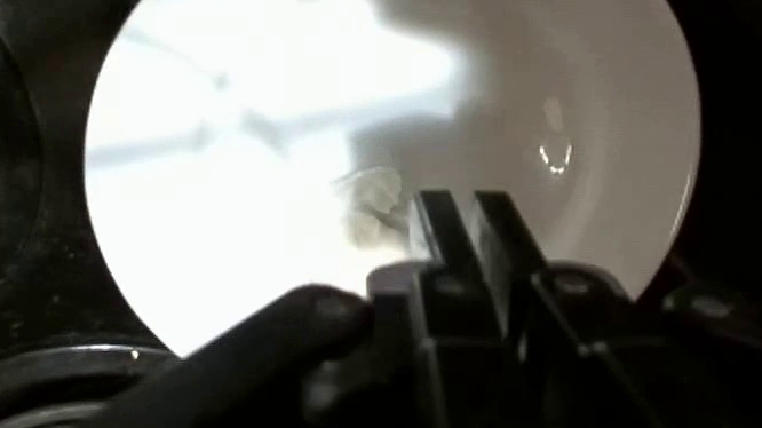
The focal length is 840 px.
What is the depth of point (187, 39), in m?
0.280
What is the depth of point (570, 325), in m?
0.117
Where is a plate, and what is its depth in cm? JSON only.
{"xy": [406, 38], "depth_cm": 29.7}
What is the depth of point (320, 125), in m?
0.310
